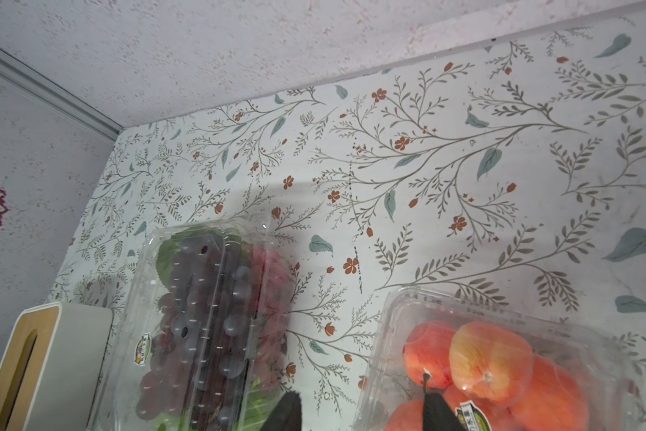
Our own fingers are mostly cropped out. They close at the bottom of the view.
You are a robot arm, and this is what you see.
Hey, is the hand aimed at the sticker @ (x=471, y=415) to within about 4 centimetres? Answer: no
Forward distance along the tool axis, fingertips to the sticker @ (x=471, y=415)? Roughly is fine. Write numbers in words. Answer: four centimetres
